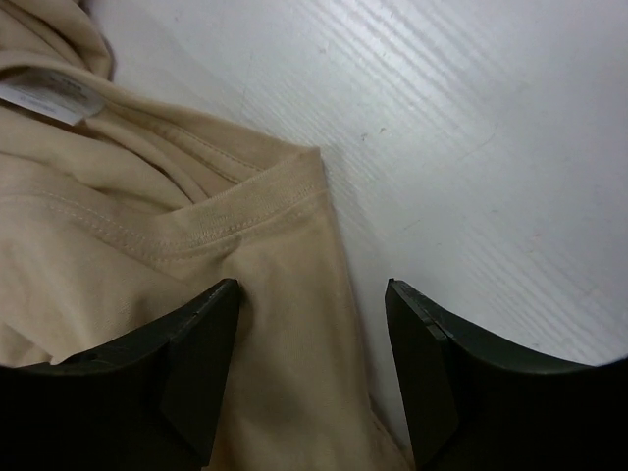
Which way is the sewn-in label from the fingertips, left or right, and how far?
=> Just about 10 cm to the left.
How far must the end effector move forward until its tips are level with the sewn-in label?
=> Still 6 cm.
